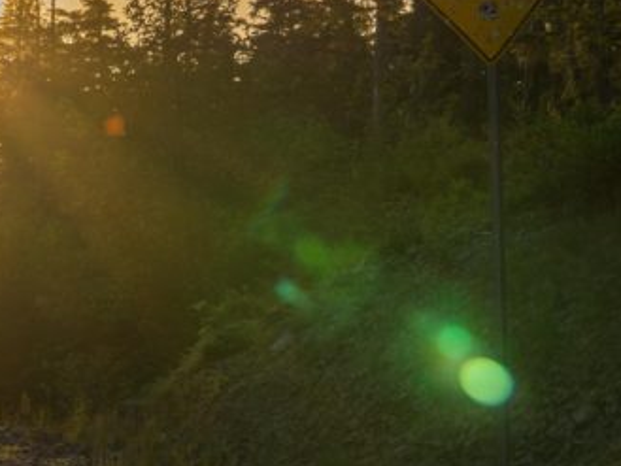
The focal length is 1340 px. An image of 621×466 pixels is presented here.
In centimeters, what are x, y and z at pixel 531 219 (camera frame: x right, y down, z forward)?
(279, -18, 1755)

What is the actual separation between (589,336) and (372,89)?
97.0 ft

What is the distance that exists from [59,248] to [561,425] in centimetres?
1502

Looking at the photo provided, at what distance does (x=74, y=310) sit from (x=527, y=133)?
9131 millimetres

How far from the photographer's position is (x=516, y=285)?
616 inches

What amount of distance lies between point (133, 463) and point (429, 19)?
21844 mm

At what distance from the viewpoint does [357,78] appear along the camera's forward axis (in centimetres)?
5048

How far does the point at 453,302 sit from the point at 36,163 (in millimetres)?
19080

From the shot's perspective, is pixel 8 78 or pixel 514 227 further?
pixel 8 78

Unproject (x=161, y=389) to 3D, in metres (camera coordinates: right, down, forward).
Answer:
(-2.34, 2.46, 21.11)

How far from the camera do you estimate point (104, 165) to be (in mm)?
27884

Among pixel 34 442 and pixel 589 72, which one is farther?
pixel 589 72

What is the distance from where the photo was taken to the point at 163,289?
24.6m

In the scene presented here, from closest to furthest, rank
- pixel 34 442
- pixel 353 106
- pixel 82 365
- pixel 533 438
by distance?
pixel 533 438, pixel 34 442, pixel 82 365, pixel 353 106

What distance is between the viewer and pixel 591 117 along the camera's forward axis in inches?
822

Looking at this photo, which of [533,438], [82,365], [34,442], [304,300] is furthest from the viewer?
[82,365]

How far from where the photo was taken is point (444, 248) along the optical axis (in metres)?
18.8

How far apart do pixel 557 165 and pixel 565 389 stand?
16.3 feet

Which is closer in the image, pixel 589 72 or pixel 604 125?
pixel 604 125

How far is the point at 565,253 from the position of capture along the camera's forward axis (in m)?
15.7

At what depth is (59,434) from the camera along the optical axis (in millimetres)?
18421

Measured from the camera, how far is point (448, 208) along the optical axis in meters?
20.2

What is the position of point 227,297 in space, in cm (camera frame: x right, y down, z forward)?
(-139, 107, 2249)
